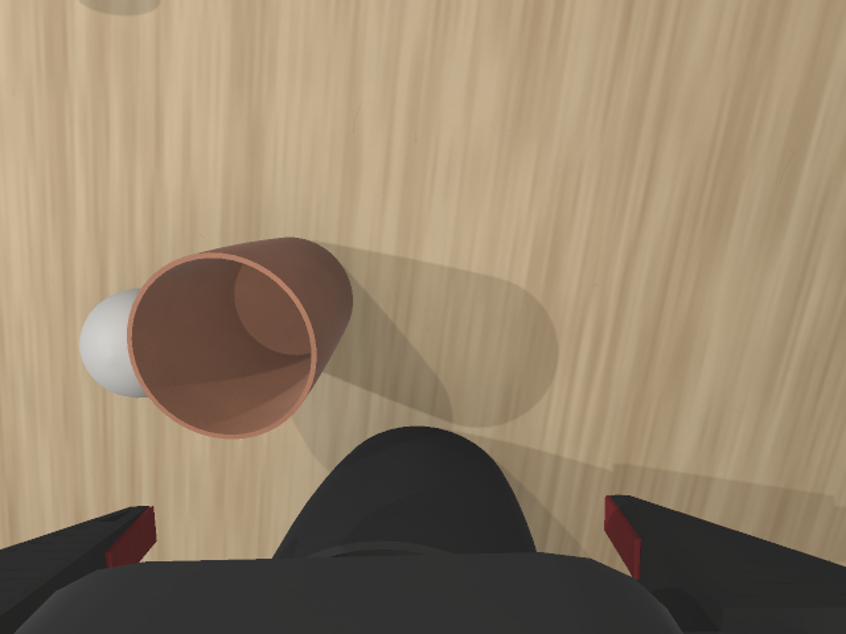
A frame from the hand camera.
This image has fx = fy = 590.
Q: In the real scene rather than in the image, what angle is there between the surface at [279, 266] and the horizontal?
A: approximately 89°
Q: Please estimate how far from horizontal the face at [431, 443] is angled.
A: approximately 82°
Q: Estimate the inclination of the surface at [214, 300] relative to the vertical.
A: approximately 4°
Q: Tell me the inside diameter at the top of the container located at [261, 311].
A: approximately 5.4 centimeters
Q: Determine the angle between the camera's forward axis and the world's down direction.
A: approximately 15°
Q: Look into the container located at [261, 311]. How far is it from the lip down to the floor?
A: approximately 7.0 centimeters
